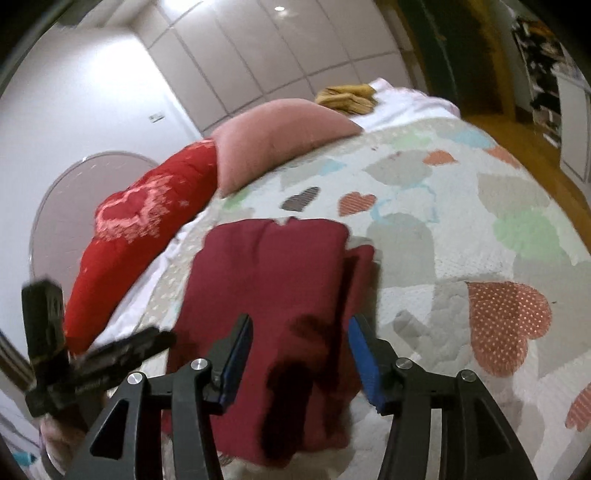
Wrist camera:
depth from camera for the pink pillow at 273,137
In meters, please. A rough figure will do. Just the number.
0.51
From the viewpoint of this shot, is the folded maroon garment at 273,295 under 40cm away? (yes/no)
Yes
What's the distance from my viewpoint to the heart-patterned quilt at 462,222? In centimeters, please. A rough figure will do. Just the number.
21
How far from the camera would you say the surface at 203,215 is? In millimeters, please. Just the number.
608
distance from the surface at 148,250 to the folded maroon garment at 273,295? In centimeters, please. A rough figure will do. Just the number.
53
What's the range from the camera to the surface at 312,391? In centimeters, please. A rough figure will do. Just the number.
14
